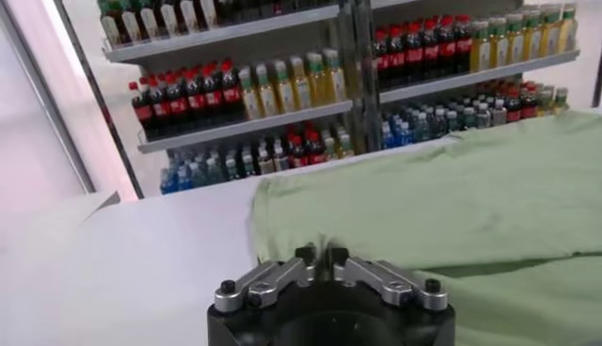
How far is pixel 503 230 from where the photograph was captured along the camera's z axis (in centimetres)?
29.8

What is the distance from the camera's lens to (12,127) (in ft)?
5.697

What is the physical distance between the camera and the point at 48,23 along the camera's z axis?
1.649 meters

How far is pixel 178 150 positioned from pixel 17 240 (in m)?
1.148

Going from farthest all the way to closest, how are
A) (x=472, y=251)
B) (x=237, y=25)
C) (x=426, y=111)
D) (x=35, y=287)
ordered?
(x=426, y=111), (x=237, y=25), (x=35, y=287), (x=472, y=251)

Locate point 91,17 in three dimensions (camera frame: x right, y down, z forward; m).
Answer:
(-0.908, -0.675, 1.312)

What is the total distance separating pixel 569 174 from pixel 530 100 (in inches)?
50.04

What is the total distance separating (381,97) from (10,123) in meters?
2.029

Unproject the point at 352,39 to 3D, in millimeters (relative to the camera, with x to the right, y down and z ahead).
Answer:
(187, -510, 1159)

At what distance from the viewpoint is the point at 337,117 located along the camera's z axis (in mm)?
1515

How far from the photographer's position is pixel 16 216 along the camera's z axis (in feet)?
1.813

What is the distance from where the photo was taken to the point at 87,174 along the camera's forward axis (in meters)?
1.988

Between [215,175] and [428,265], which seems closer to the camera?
[428,265]

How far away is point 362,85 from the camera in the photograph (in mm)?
1186

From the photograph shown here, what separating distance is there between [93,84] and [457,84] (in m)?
1.414

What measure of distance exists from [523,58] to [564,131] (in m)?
1.118

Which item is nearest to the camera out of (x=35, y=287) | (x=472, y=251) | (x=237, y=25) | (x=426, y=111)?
(x=472, y=251)

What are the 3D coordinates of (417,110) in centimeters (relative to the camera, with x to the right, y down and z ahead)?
(54.6, -30.4, 146.6)

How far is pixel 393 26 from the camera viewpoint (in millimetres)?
1255

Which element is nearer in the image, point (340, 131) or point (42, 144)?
point (340, 131)

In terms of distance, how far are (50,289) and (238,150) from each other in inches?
45.21

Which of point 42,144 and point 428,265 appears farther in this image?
point 42,144

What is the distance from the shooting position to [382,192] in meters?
0.400
